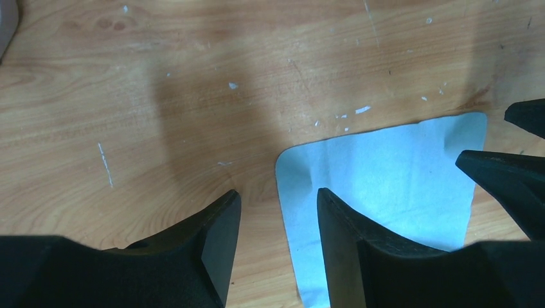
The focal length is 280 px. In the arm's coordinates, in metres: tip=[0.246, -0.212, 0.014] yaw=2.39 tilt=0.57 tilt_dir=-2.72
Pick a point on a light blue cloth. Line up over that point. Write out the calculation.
Light blue cloth: pixel (387, 168)
Spot straight below the gripper: (273, 185)
Error right in the picture ~ 0.072 m
Error up in the picture ~ 0.005 m
Picture right, in the arm's axes = (cos(yaw), sin(yaw)) = (cos(2.39), sin(2.39)) = (-0.731, 0.683)
Picture up, in the arm's axes = (-sin(yaw), cos(yaw)) = (-0.683, -0.731)
Move = error right * picture right + error up * picture up = 0.072 * (-0.731, 0.683) + 0.005 * (-0.683, -0.731) = (-0.056, 0.046) m
New position = tip + move = (0.246, -0.212) + (-0.056, 0.046) = (0.190, -0.166) m
Distance to move = sqrt((-0.056)**2 + 0.046**2) = 0.072 m
Lined up to begin with (within 0.02 m)? 0.072 >= 0.02, so no
